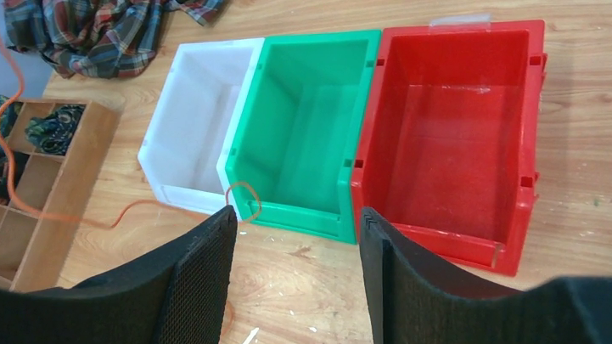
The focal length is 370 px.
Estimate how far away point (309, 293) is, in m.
0.34
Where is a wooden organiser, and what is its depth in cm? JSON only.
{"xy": [13, 244], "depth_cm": 51.7}
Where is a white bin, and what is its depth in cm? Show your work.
Position in the image: (200, 105)
Endpoints: (175, 205), (214, 42)
Span in pixels = sqrt((214 - 175)**2 + (205 - 42)**2) = 168 px
Physical span ~ 18.4 cm
Depth = focal length * physical span / span in pixels = 370 * 18.4 / 168 = 40.5 cm
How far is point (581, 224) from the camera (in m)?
0.28
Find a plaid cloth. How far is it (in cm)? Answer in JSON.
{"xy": [82, 12], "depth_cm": 57.2}
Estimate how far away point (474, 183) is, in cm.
31.4
